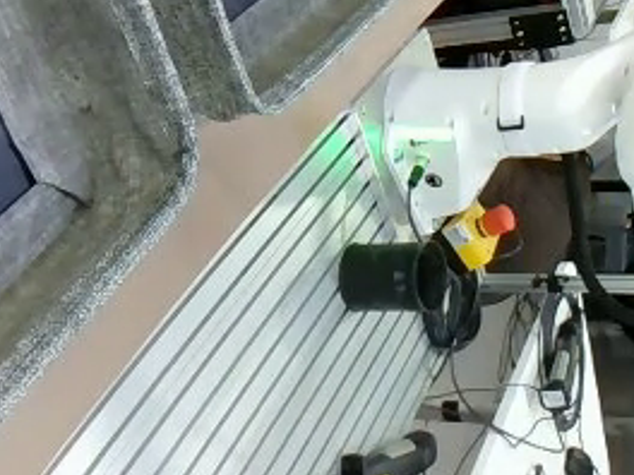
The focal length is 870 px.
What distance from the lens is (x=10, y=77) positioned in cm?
42.3

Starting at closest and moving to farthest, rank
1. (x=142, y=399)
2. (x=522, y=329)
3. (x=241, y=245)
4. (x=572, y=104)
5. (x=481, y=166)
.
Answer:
(x=142, y=399) < (x=241, y=245) < (x=572, y=104) < (x=481, y=166) < (x=522, y=329)

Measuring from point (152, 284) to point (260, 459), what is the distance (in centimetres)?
36.7

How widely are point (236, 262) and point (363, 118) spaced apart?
286 mm

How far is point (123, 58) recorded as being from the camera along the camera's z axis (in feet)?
1.36

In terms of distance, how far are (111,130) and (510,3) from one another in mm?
1923

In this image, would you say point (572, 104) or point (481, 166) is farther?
point (481, 166)

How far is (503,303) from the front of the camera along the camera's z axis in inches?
51.39

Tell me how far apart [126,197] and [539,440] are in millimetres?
951

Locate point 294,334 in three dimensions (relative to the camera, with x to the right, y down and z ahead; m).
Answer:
(-0.024, 0.100, 0.901)

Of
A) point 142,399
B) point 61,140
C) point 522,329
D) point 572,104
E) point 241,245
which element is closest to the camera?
point 61,140

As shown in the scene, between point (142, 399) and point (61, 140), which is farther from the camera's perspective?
point (142, 399)

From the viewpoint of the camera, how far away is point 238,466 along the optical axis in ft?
2.64

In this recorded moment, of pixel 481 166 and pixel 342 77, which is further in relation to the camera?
pixel 481 166

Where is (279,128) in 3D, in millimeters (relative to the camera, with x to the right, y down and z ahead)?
(-28, -80, 637)

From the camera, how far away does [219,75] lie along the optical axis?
47.6 centimetres

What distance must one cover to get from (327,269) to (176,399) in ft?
0.91

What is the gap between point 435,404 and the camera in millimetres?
1175

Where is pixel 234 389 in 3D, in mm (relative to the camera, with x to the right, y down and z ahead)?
(-79, 141, 809)

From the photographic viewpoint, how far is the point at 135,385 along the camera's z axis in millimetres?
703

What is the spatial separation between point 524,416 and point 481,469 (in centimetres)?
15.4

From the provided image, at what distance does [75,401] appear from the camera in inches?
18.21

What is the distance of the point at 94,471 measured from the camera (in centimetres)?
65.4
